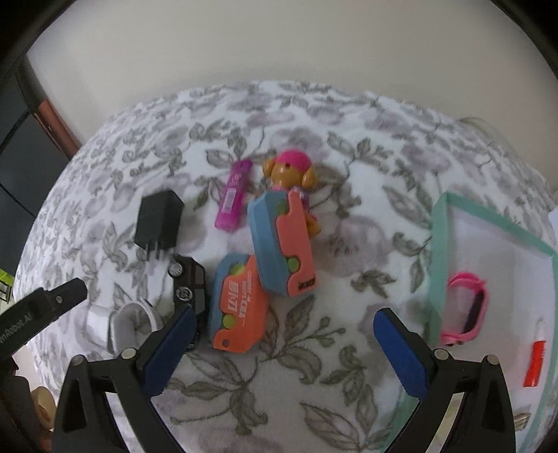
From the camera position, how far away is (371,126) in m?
0.23

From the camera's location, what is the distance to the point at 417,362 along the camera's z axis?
2.42 inches

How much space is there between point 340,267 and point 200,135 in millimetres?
260

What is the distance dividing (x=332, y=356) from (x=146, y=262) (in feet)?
0.61

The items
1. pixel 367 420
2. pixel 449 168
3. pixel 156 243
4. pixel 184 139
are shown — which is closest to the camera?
pixel 367 420

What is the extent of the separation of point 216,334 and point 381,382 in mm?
122

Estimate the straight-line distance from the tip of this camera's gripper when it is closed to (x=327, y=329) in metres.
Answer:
0.04

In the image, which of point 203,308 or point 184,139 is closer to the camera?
point 203,308

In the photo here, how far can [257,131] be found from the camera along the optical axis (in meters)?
0.24

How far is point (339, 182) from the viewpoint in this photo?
19.5cm

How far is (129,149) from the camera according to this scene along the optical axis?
0.962ft

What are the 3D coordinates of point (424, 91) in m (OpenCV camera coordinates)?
(0.254, -0.277, 0.247)

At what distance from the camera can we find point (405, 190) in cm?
18.4

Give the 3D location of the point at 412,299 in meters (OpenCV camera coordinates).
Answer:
(0.101, 0.042, 0.142)

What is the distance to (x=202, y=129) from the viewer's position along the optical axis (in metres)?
0.27

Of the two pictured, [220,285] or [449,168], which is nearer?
[220,285]

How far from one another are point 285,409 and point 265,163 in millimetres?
198

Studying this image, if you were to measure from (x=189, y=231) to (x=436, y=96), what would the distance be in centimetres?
45.1

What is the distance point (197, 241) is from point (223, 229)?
0.03m

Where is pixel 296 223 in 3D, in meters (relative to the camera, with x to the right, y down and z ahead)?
(0.009, -0.015, 0.143)

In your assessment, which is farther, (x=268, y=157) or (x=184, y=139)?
(x=184, y=139)

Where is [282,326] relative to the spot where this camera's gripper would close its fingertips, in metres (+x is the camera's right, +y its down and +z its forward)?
(-0.002, 0.022, 0.018)

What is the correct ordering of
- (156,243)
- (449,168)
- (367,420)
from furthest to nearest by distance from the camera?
(449,168)
(156,243)
(367,420)

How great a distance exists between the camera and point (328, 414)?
114 millimetres

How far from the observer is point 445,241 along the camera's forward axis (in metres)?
0.13

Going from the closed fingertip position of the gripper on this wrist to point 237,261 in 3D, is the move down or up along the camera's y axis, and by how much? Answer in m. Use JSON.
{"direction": "up", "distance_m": 0.025}

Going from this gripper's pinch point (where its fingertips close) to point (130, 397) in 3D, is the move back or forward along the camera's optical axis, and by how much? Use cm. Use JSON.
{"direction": "back", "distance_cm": 8.9}
